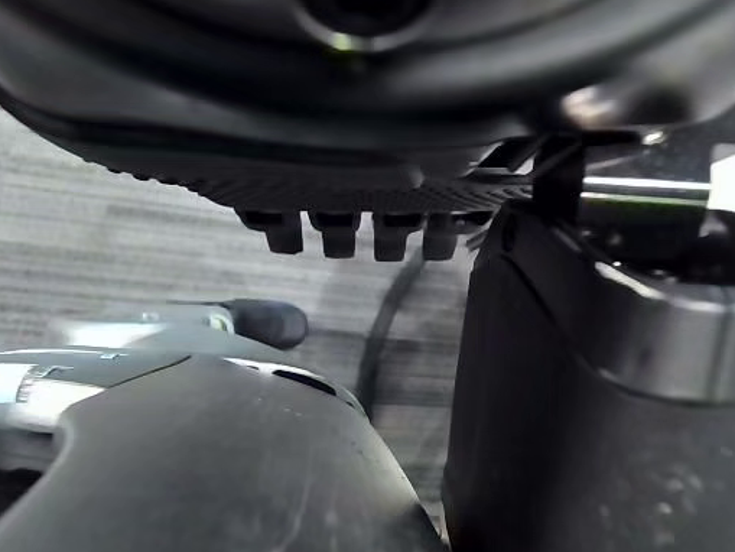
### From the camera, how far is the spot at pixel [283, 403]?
9.7 cm.

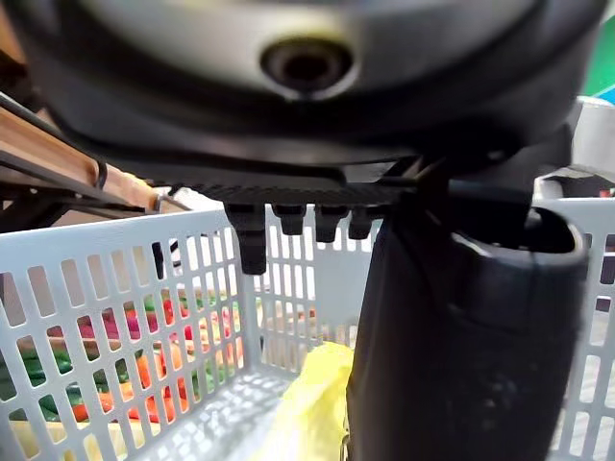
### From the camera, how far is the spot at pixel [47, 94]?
4.4 cm.

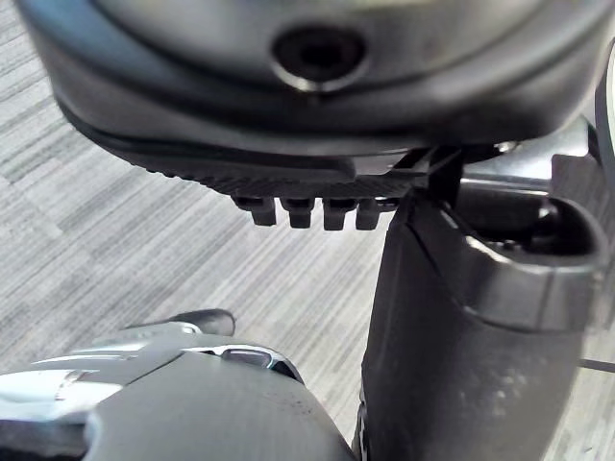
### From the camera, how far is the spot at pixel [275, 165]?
6.0 cm.

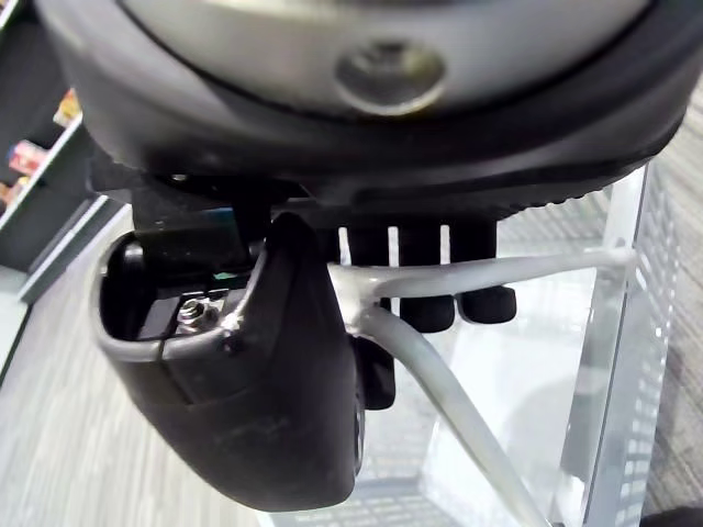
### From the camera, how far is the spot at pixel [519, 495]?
13.8 cm.

